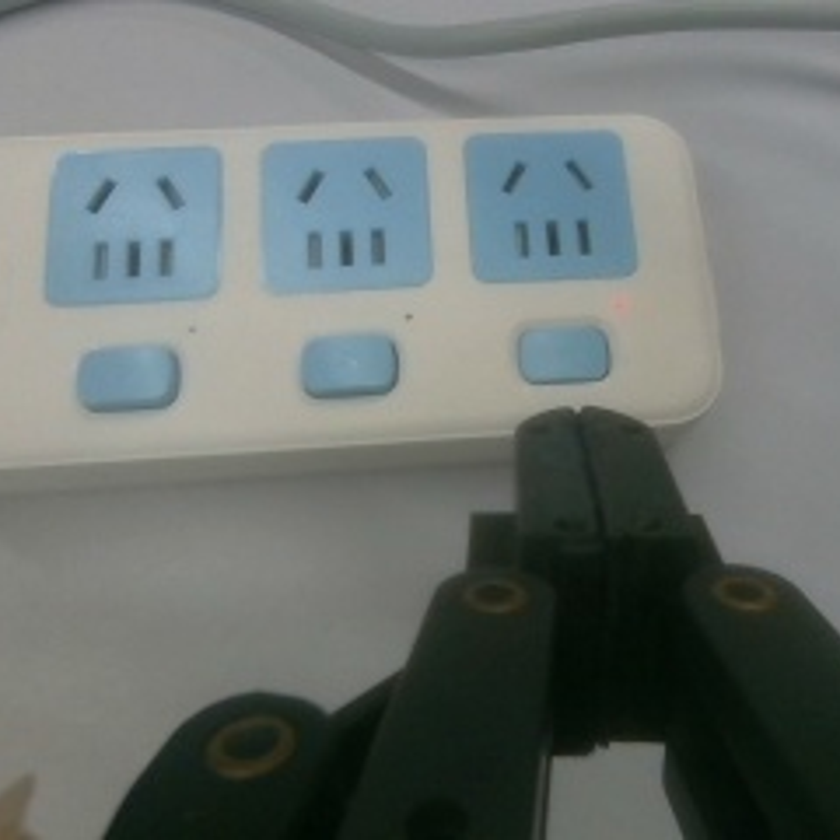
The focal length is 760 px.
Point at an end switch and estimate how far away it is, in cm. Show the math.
Location: (565, 355)
Opposite edges: (519, 353), (607, 353)
Size in pixels = 607 - 519 = 88 px
Physical size ≈ 1.7 cm
Distance from the camera = focal length * physical size / size in pixels = 760 * 1.7 / 88 = 14.7 cm
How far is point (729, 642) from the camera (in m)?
0.07
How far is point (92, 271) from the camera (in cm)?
14.8
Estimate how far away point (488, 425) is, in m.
0.15
